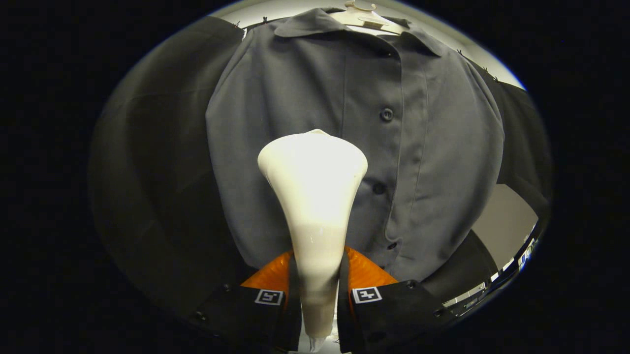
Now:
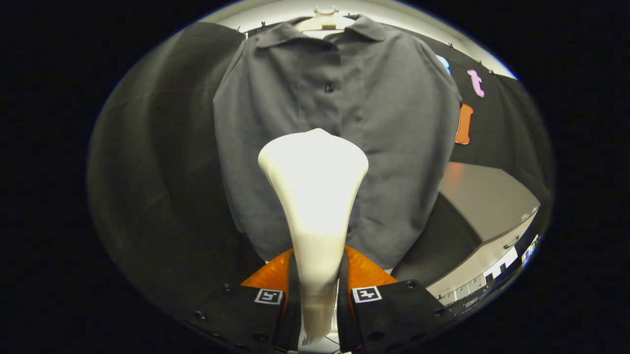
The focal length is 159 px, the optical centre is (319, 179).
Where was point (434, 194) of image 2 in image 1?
[463, 232]
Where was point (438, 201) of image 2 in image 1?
[465, 237]
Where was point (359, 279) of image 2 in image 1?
on the gripper
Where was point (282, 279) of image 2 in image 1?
on the gripper
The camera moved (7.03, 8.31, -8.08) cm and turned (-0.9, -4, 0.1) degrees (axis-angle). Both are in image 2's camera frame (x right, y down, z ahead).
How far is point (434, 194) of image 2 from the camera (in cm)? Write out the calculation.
In image 1: (463, 232)
Lens distortion: too large to triangulate
Depth by eye: about 25.6 cm
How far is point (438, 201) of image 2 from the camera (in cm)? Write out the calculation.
In image 1: (465, 237)
Lens distortion: too large to triangulate
Depth by eye: about 25.2 cm
